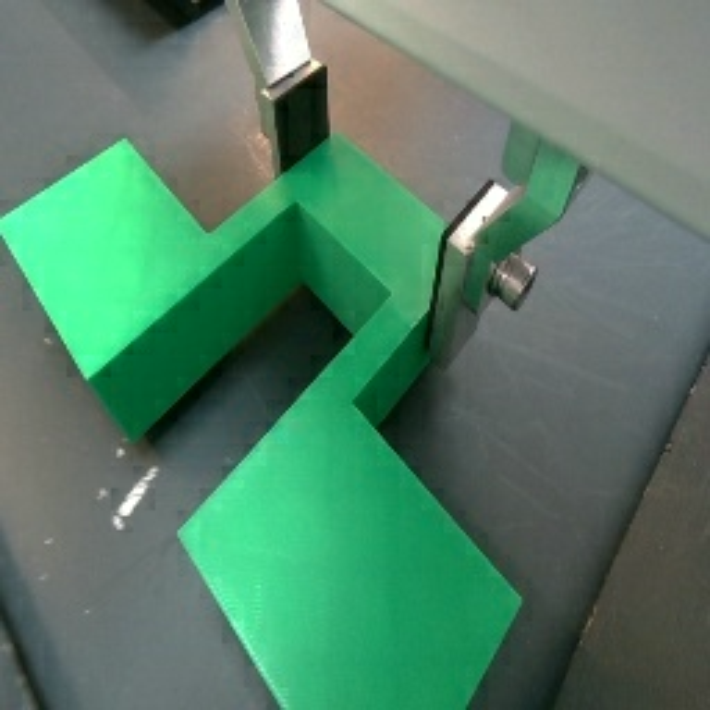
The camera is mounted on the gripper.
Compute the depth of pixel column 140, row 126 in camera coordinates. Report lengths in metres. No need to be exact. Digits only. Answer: 0.21
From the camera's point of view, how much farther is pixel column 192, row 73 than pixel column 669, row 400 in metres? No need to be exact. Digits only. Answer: 0.07
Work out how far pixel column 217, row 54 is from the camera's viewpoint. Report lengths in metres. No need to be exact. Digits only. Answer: 0.23
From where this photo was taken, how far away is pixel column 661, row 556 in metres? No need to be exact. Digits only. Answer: 0.12
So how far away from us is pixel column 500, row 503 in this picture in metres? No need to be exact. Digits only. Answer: 0.14
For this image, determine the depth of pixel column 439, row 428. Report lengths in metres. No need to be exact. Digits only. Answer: 0.15
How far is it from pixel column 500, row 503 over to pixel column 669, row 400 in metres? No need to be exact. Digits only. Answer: 0.07
